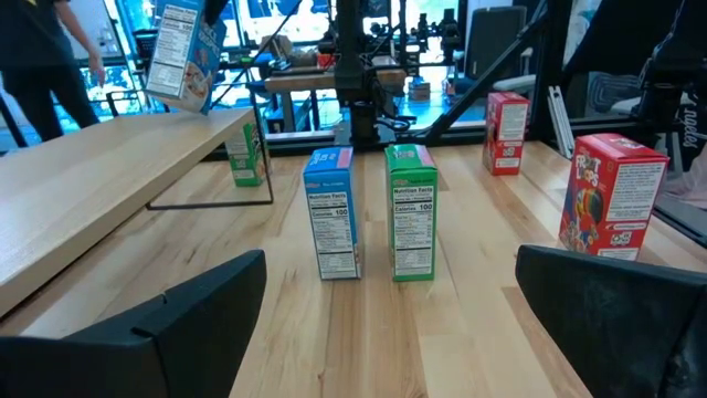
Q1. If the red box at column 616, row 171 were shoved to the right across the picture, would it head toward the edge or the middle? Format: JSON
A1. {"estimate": "the edge"}

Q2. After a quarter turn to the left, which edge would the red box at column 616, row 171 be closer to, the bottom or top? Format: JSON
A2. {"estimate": "top"}

